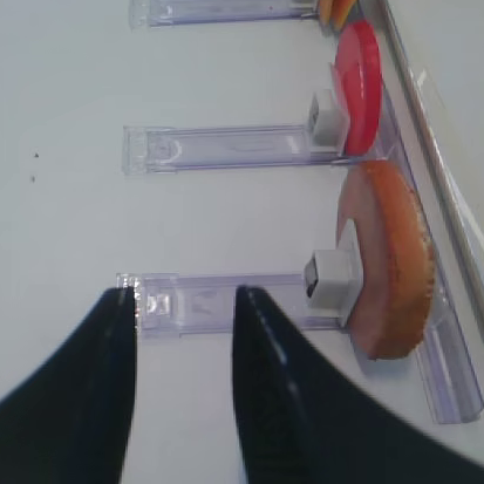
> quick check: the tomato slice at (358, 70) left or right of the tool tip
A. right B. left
A
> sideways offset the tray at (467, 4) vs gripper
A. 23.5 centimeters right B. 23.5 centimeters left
A
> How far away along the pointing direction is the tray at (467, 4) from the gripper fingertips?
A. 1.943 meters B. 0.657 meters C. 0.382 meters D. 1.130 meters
C
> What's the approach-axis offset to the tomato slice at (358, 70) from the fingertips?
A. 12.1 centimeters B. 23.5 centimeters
B
